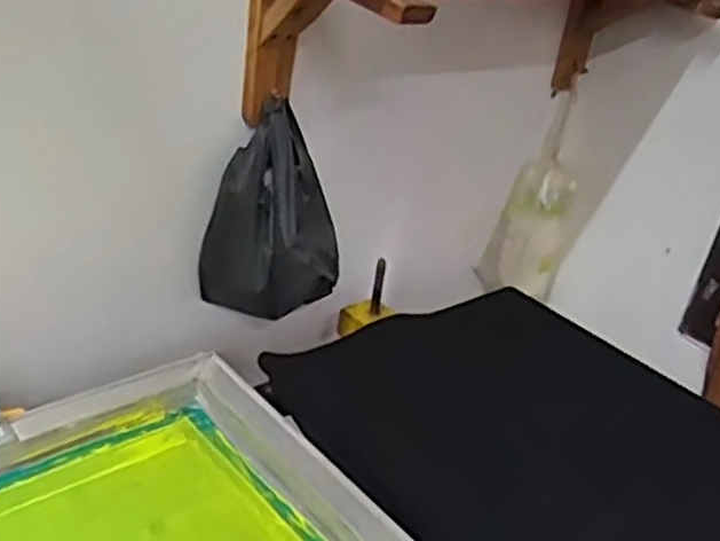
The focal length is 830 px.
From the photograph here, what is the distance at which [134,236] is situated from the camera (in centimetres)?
105.8

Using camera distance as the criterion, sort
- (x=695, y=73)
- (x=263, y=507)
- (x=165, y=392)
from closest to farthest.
1. (x=263, y=507)
2. (x=165, y=392)
3. (x=695, y=73)

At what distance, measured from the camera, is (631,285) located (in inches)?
50.59

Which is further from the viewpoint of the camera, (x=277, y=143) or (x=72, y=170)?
(x=72, y=170)

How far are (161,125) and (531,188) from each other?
1.862ft

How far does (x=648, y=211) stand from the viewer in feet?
4.05

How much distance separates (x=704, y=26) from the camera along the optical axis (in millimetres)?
1061

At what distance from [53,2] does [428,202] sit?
603mm

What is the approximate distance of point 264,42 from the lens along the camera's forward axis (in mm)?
857

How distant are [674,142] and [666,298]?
0.786 feet

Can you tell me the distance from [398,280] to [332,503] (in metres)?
0.63

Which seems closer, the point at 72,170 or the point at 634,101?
the point at 72,170

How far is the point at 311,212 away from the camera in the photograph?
918mm

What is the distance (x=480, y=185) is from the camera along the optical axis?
1.29 m

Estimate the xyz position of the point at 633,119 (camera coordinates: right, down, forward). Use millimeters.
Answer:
(406, -223, 1212)

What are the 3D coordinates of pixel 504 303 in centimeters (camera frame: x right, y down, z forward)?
(18.9, 4.3, 107.4)

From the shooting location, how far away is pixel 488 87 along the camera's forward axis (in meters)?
1.23

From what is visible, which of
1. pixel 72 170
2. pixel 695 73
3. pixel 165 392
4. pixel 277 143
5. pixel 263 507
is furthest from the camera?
pixel 695 73

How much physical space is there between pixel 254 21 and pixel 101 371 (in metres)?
0.48

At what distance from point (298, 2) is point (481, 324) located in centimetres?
43.5

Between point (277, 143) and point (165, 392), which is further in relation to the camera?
point (277, 143)

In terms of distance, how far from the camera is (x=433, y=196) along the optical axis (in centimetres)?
128.0

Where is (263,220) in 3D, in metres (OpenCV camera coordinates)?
(-0.103, -0.053, 0.889)
